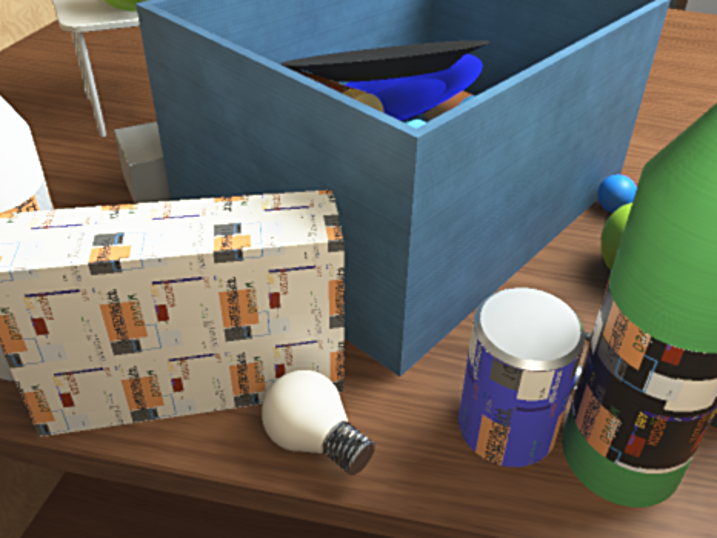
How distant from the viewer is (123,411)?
509 millimetres

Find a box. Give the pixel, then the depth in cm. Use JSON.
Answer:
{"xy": [163, 305], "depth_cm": 45.0}

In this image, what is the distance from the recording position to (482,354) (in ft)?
1.43

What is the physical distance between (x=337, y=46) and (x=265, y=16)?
11.4 centimetres

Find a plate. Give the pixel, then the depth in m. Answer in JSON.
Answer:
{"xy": [386, 65], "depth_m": 0.524}

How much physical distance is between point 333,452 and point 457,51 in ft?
1.04

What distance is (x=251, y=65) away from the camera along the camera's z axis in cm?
48.6

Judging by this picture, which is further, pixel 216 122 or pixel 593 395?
pixel 216 122

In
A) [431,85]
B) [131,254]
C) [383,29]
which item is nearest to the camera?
[131,254]

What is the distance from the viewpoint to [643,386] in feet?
1.28

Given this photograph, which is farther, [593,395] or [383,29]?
[383,29]

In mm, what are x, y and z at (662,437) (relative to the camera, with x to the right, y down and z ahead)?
(187, 104, 411)

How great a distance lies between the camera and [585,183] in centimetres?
67.9

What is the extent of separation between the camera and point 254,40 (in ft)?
2.14

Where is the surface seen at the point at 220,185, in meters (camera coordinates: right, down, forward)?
(-0.119, -0.075, 0.602)

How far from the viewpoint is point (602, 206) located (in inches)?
27.97

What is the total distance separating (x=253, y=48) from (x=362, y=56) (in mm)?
107

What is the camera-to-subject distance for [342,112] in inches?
17.36

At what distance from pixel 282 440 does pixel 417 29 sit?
559 mm
